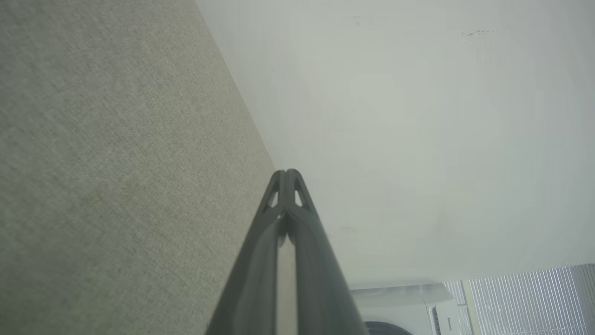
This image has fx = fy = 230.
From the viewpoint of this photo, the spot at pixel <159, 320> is 152 millimetres away.
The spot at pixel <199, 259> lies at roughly 196 millimetres from the camera.
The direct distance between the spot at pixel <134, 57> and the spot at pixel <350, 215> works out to 806 millimetres.
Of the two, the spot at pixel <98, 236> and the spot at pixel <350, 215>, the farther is the spot at pixel <350, 215>.
